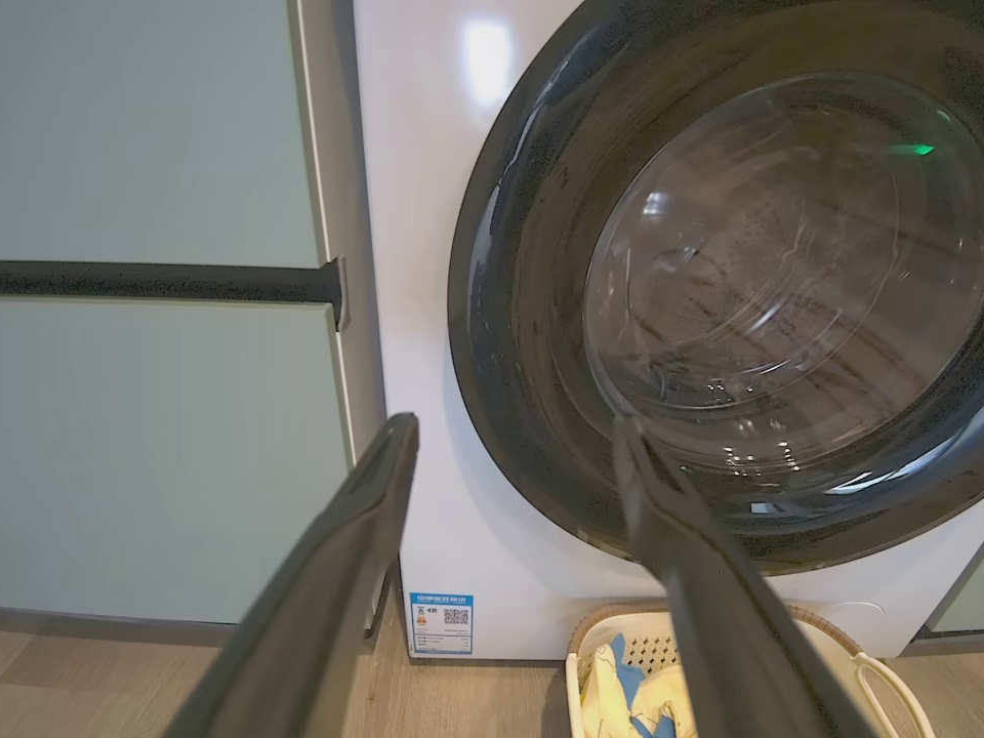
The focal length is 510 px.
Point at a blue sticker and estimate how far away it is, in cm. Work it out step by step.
Location: (442, 621)
Edge pixels: (410, 625), (473, 625)
Size in the image = 473 - 410 = 63 px
Physical size ≈ 6.9 cm
Distance from the camera = focal length * physical size / size in the image = 510 * 6.9 / 63 = 55.9 cm
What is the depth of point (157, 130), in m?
0.309
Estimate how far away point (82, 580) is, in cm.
52.0
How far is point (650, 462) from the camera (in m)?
0.085
